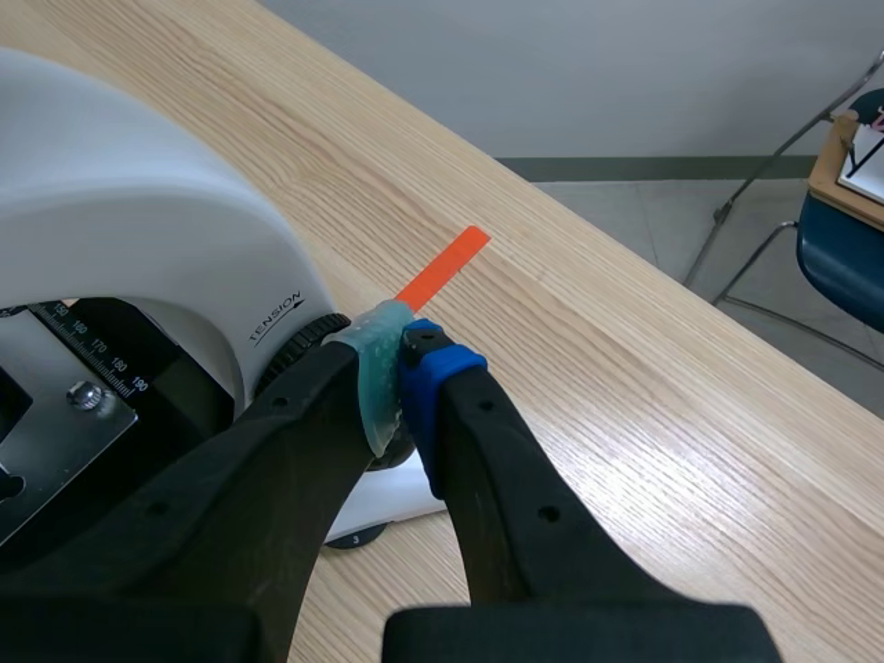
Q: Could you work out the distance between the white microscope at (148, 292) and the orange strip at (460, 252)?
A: About 28.9 cm
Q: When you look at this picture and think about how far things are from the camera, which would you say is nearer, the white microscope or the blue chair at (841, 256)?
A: The white microscope
